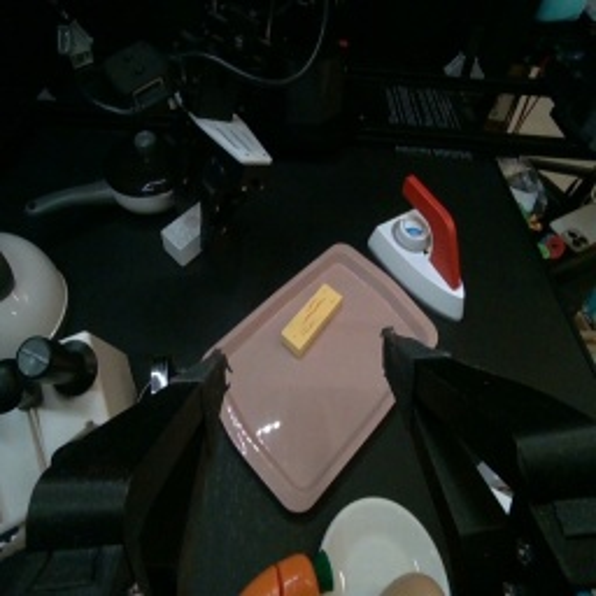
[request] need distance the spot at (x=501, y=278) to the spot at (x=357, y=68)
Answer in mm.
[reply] About 418 millimeters apart.
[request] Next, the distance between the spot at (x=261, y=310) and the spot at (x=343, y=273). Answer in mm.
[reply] About 118 millimeters.
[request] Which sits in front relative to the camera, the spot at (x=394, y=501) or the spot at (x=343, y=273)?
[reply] Pretty sure it's the spot at (x=394, y=501).
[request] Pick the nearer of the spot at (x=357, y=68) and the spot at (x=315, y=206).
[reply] The spot at (x=315, y=206) is the nearer one.
